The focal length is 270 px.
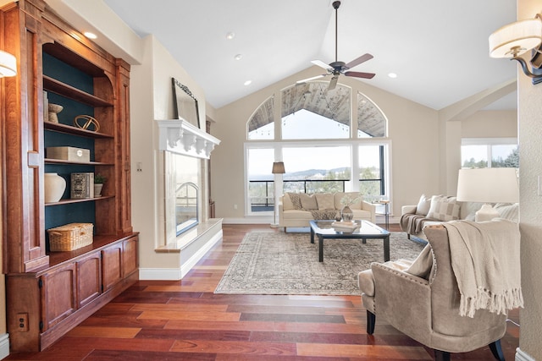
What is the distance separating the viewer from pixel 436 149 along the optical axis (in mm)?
6797

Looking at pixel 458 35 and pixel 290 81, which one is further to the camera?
pixel 290 81

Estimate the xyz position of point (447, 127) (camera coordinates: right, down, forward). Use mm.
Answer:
(4194, -1267, 6422)

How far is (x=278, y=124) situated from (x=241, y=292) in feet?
16.2

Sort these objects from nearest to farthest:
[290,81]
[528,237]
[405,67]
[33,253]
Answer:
1. [528,237]
2. [33,253]
3. [405,67]
4. [290,81]

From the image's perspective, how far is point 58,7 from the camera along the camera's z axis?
2148 millimetres

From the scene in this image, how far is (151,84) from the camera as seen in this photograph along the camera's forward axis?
3.21 metres

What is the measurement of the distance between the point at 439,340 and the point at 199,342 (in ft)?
5.28

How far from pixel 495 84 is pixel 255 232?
535 centimetres

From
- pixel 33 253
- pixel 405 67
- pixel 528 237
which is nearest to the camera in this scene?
pixel 528 237

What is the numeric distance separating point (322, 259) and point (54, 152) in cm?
328

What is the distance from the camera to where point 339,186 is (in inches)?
278

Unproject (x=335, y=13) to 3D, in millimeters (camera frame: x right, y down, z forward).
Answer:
(1033, -2661, 4312)

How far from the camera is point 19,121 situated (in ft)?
6.15

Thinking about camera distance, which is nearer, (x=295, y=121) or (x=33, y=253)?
(x=33, y=253)

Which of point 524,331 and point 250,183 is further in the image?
point 250,183

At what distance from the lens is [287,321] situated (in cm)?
228

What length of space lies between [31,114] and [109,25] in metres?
1.24

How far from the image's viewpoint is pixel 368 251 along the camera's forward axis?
4.25m

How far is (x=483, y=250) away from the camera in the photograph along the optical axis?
4.98 ft

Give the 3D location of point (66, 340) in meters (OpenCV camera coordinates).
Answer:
(-1.55, 1.22, 2.05)

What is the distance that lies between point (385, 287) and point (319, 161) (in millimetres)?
5330

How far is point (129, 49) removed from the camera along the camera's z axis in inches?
117
